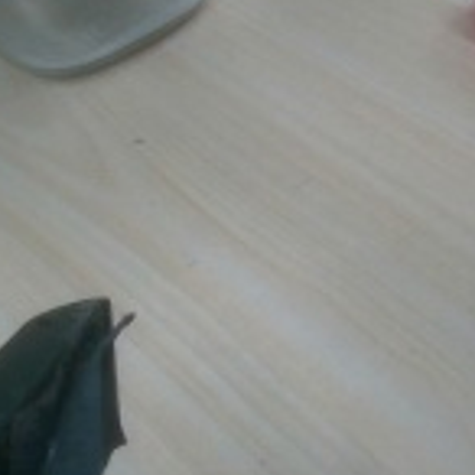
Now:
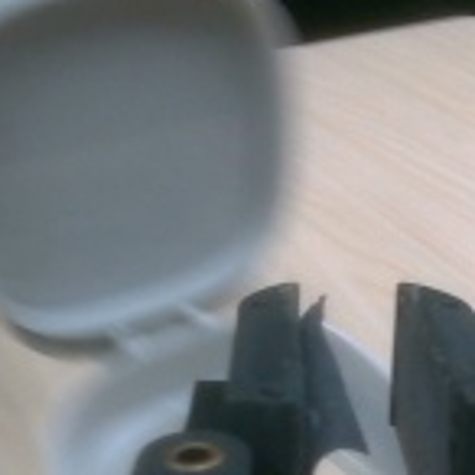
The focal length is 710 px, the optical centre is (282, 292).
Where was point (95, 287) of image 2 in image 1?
out of view
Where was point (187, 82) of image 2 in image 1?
out of view
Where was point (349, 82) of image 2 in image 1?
out of view
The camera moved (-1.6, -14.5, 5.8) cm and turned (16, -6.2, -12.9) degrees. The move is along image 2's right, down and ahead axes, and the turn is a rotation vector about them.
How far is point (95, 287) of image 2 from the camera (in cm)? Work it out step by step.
Match in image 1: out of view, so can't triangulate
Depth by eye ≈ 15.8 cm
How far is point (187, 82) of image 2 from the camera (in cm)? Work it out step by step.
Match in image 1: out of view, so can't triangulate
Depth by eye ≈ 14.7 cm
